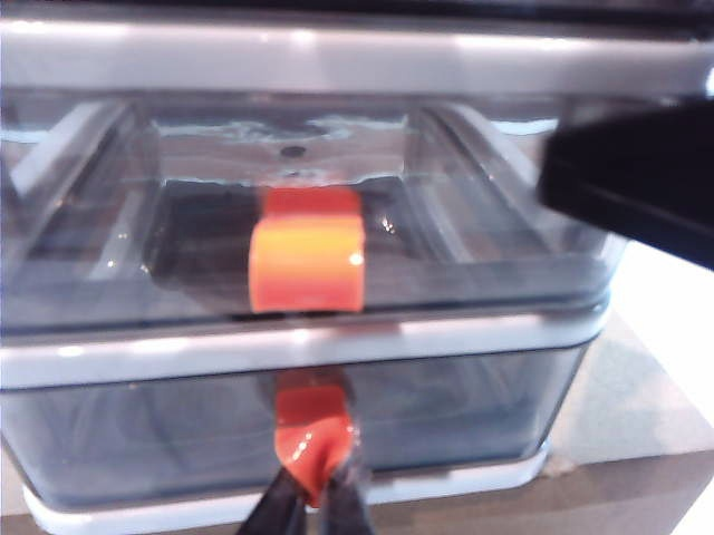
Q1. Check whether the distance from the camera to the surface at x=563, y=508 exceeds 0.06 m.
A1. yes

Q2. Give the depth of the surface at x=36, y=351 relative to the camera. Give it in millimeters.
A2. 90 mm

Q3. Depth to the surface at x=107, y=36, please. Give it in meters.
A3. 0.062 m

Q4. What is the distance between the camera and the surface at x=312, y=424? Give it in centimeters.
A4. 10.4 cm

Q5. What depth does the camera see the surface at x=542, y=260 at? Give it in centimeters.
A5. 10.1 cm

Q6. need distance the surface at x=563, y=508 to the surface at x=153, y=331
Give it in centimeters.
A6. 13.0 cm

